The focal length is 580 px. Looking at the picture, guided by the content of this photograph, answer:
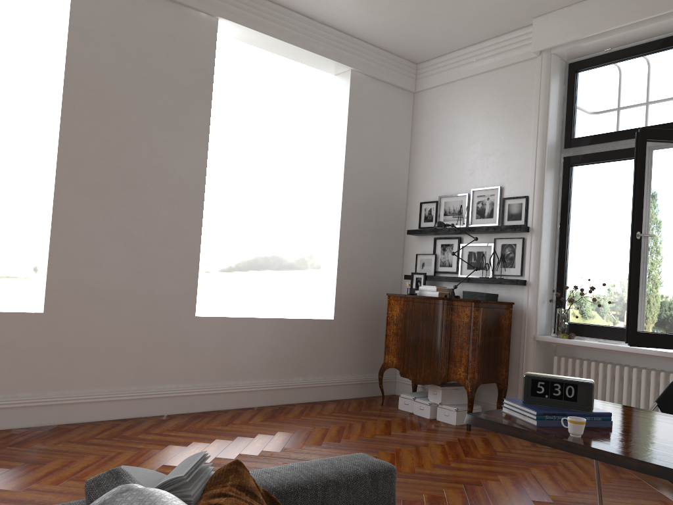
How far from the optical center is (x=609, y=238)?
17.7ft

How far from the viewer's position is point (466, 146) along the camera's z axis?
252 inches

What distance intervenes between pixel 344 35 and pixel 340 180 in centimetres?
156

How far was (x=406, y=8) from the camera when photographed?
18.7 ft

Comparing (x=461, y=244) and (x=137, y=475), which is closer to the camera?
(x=137, y=475)

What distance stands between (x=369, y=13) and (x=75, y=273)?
374 cm

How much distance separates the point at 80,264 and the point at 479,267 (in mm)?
3838

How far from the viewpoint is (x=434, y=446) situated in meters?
4.74

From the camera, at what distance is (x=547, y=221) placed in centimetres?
567

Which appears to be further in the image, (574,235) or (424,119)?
(424,119)

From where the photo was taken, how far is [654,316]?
4.63 meters

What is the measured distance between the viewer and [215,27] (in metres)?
5.42

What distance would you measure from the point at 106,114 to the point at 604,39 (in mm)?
4456

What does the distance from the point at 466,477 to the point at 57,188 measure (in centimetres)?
376

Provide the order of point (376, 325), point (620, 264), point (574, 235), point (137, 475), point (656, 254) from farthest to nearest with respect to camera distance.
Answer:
1. point (376, 325)
2. point (574, 235)
3. point (620, 264)
4. point (656, 254)
5. point (137, 475)

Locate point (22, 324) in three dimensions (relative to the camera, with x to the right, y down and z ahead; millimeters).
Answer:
(-2397, 451, 4440)

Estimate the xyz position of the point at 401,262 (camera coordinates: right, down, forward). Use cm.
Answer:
(79, -4, 702)

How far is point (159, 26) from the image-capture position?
508 centimetres

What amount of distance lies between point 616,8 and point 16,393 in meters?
5.86

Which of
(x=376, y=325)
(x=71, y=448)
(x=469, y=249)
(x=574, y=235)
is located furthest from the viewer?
(x=376, y=325)

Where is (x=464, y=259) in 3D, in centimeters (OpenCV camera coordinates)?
(138, -6, 628)

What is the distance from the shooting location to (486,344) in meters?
5.46

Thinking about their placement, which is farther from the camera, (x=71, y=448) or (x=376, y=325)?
(x=376, y=325)
